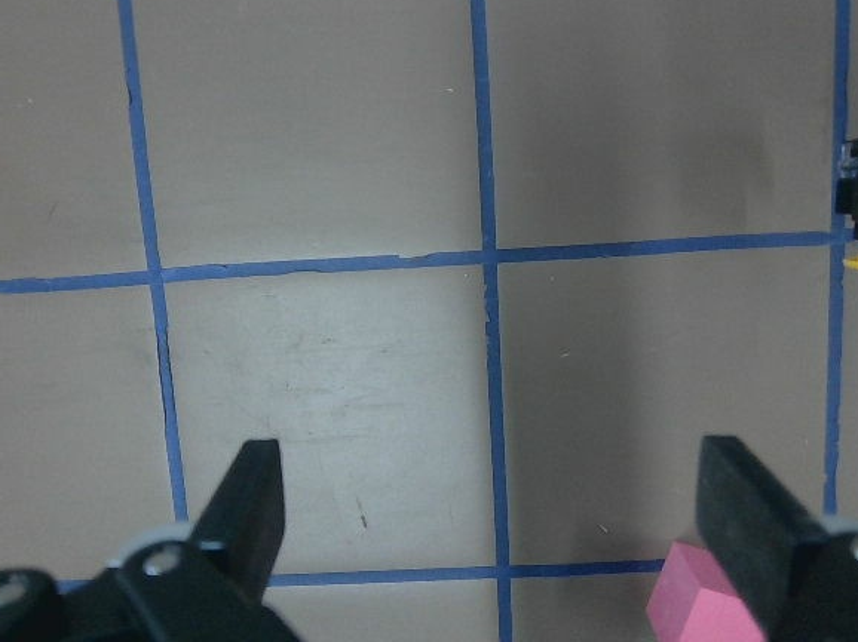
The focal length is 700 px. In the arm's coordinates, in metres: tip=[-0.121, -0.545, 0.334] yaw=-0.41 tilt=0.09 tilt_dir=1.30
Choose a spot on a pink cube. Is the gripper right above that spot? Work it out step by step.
Pink cube: at (696, 605)
Where the gripper would land: (473, 284)
Gap right in the image: about 0.141 m
Gap up in the image: about -0.205 m
Image right, in the arm's axes = (cos(yaw), sin(yaw)) = (cos(-0.41), sin(-0.41)) = (0.917, -0.399)
Image up, in the arm's axes = (-sin(yaw), cos(yaw)) = (0.399, 0.917)
Move = gap right * image right + gap up * image up = 0.141 * (0.917, -0.399) + (-0.205) * (0.399, 0.917) = (0.048, -0.244) m
Target = tip + move = (-0.121, -0.545) + (0.048, -0.244) = (-0.073, -0.789) m
Distance to move = sqrt(0.048^2 + (-0.244)^2) = 0.249 m
Lined up (within 0.02 m)? 0.249 >= 0.02, so no
